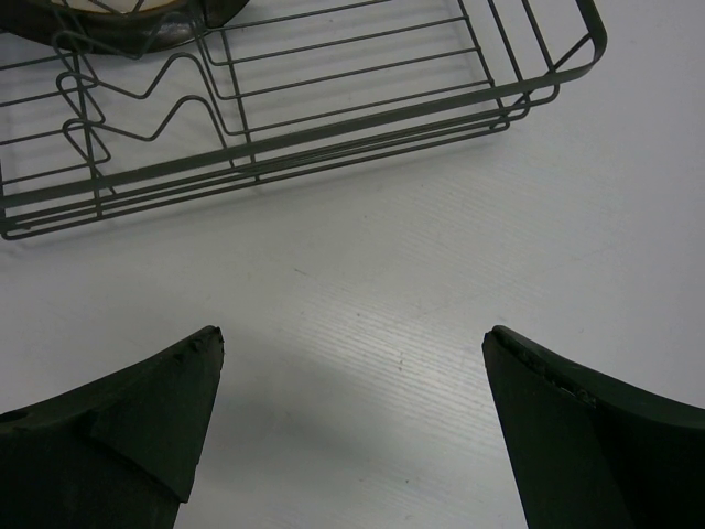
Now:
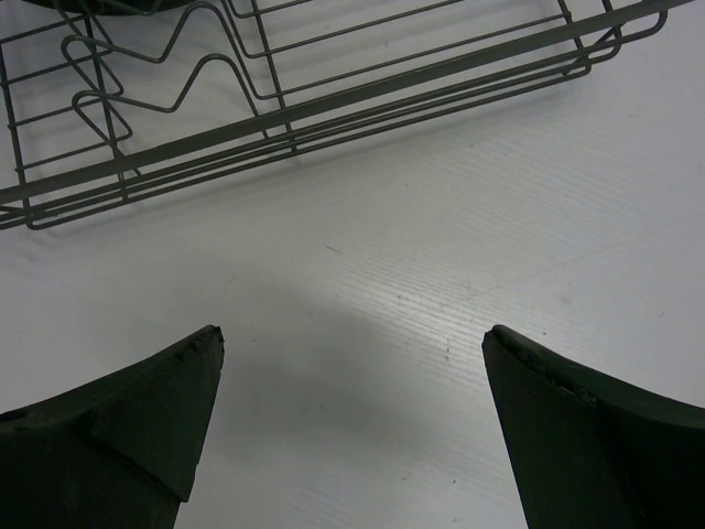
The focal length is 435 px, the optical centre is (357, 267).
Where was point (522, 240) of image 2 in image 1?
[463, 264]
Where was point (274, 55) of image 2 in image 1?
[244, 98]
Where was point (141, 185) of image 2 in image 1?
[115, 203]
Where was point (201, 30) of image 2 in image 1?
[180, 74]
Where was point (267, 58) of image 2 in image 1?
[237, 101]
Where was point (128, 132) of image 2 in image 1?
[107, 156]
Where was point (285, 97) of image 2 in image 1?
[252, 134]
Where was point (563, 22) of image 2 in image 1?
[488, 86]
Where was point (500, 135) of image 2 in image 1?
[444, 174]
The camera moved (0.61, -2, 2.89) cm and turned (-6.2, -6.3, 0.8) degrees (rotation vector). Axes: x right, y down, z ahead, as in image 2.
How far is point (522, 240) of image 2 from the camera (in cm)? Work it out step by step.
In image 1: (463, 264)
Lens distortion: small
Corrected for the turn = (463, 264) rotated by (6.2, 6.3, -0.8) degrees = (516, 214)
Parallax in y = 214 − 240 = -26 px
Pixels from centre = 214 − 267 = -53 px
Depth = (focal length × move down − pixels from centre × move ahead) / parallax = (435 × (-2) − (-53) × 2.89) / (-26) = (-870 − (-153.17)) / (-26) = -716.83 / (-26) = 27.6 cm
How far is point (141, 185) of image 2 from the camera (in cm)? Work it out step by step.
In image 1: (115, 203)
Lens distortion: small
Corrected for the turn = (115, 203) rotated by (6.2, 6.3, -0.8) degrees = (169, 162)
Parallax in x = 169 − 141 = 28 px
Pixels from centre = 169 − 357 = -188 px
Depth = (focal length × move right − pixels from centre × move ahead) / parallax = (435 × 0.61 − (-188) × 2.89) / 28 = (265.35 − (-543.32)) / 28 = 808.67 / 28 = 28.9 cm
